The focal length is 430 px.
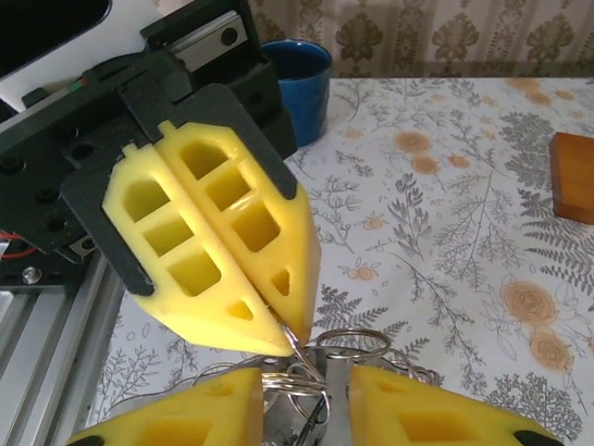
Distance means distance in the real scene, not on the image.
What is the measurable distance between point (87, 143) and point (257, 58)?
2.55 inches

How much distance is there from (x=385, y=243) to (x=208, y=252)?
0.940ft

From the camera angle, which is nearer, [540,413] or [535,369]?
[540,413]

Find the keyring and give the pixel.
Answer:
(348, 342)

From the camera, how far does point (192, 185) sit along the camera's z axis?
0.11 m

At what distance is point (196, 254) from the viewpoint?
10.6 cm

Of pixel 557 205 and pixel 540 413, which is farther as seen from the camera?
pixel 557 205

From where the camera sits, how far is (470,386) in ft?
0.94

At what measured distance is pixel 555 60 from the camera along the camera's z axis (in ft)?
2.12

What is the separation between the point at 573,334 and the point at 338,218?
208 millimetres

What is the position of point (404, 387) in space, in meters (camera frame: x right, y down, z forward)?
(0.020, 0.030, 0.078)

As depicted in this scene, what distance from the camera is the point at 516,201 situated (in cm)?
41.0

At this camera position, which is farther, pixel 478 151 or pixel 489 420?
pixel 478 151

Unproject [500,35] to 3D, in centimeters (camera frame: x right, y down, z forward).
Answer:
(29.9, -27.5, 61.6)

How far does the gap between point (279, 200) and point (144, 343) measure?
0.24 metres

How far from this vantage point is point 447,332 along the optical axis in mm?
314

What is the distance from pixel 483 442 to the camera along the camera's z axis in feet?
0.20

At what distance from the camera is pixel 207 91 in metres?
0.12
